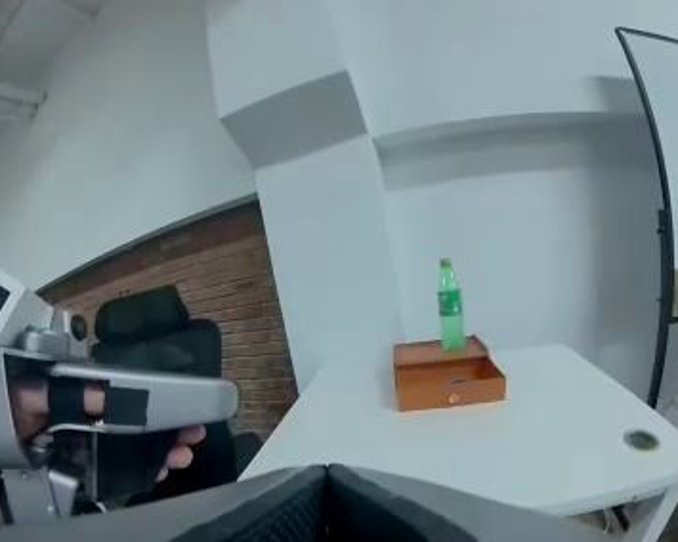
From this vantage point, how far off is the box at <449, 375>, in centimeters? ~67.3 centimeters
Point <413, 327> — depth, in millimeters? ~1058 millimeters
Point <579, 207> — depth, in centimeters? ~88.6 centimeters
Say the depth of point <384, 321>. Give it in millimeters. ~900 millimeters
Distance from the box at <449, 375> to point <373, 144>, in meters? ~0.719 meters
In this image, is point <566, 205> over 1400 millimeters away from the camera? Nope
